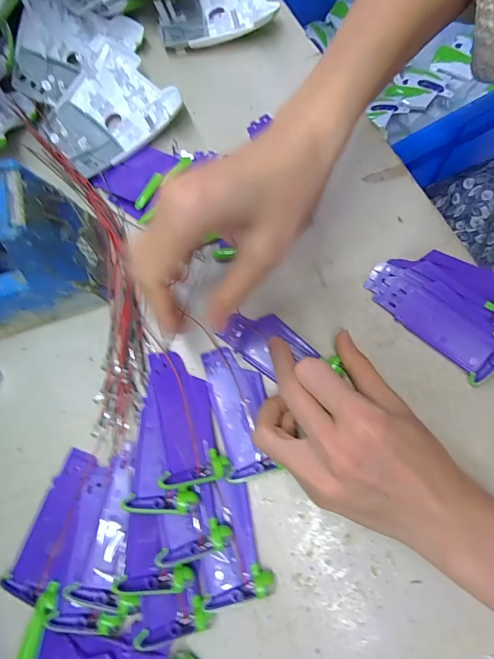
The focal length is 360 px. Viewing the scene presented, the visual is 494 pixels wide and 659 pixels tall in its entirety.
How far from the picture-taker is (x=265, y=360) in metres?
0.258

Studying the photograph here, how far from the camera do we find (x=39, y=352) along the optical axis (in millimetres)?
280

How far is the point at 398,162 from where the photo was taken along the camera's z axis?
28.6 centimetres

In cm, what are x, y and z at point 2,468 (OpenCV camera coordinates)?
(-17.2, 9.8, 25.9)

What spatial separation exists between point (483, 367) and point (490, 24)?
21.7cm

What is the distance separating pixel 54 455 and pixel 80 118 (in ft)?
0.923

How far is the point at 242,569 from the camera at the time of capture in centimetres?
22.4

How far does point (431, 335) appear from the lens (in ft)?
0.814

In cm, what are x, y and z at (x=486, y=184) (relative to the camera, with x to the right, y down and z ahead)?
(23.2, -14.1, 34.1)

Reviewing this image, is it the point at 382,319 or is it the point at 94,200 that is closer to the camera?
the point at 382,319

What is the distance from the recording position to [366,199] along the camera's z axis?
0.922 ft

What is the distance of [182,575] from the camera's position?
8.45 inches

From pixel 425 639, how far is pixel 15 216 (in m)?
0.336

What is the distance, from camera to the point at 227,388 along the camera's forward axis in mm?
255

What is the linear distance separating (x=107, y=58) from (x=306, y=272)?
26.2cm

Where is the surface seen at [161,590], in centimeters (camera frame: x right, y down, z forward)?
(-4.8, 14.9, 21.1)

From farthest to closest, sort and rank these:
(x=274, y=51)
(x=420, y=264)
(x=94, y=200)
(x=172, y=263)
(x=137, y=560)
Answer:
(x=274, y=51), (x=94, y=200), (x=420, y=264), (x=137, y=560), (x=172, y=263)

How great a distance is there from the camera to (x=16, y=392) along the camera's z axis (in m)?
0.274

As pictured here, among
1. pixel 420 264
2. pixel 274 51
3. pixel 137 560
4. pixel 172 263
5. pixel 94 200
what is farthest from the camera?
pixel 274 51

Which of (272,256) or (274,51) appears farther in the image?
(274,51)

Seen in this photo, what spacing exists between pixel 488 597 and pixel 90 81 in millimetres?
460

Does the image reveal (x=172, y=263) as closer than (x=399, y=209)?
Yes

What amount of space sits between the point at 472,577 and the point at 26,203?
1.036ft
